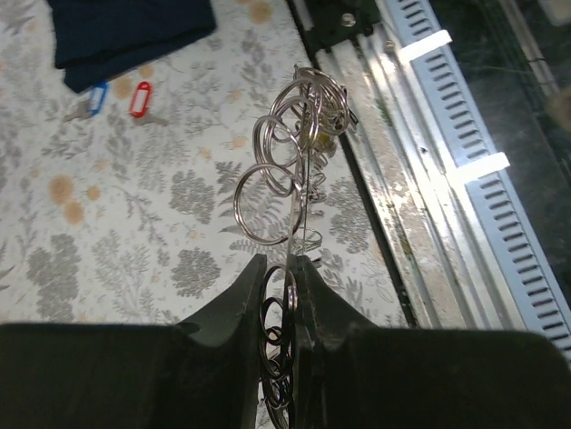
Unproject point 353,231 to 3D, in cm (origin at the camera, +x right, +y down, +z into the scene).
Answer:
(7.2, 1.8, 37.2)

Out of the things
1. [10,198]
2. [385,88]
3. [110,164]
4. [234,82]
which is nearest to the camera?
[385,88]

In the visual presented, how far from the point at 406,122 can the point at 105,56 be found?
388mm

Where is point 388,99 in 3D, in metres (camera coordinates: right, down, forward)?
(0.111, -0.123, 0.377)

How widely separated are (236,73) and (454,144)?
0.260m

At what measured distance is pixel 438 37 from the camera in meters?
0.370

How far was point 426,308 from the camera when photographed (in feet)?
1.139

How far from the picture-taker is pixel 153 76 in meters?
0.453

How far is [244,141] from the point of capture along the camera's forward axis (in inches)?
16.26

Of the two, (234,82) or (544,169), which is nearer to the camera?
(544,169)

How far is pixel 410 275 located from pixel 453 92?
0.633ft

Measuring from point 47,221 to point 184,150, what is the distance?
8.71 inches

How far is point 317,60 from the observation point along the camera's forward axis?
0.402m

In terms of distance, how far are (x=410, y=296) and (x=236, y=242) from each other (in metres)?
0.195

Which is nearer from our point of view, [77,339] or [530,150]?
[77,339]

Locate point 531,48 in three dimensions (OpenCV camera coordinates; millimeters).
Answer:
(243, -163, 346)

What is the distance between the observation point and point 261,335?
110 mm

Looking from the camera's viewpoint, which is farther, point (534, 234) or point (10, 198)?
point (10, 198)

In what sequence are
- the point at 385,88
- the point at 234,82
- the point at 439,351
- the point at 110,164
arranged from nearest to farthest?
1. the point at 439,351
2. the point at 385,88
3. the point at 234,82
4. the point at 110,164

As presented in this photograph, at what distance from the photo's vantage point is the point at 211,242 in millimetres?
410

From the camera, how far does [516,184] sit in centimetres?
33.8

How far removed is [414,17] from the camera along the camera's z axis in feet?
1.241

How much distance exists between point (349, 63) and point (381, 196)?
15.4cm
